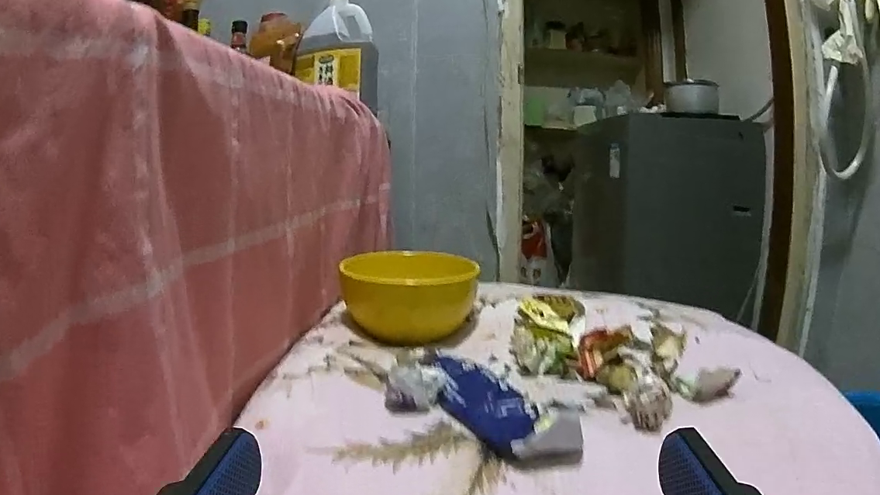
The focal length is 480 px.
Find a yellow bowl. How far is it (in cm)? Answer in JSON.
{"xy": [409, 295], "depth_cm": 40.4}
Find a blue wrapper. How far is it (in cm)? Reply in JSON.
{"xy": [488, 406], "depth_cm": 28.3}
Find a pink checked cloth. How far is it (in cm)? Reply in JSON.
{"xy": [63, 255], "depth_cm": 13.4}
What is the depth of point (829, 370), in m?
0.896
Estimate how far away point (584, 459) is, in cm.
24.2
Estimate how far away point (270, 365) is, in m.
0.363
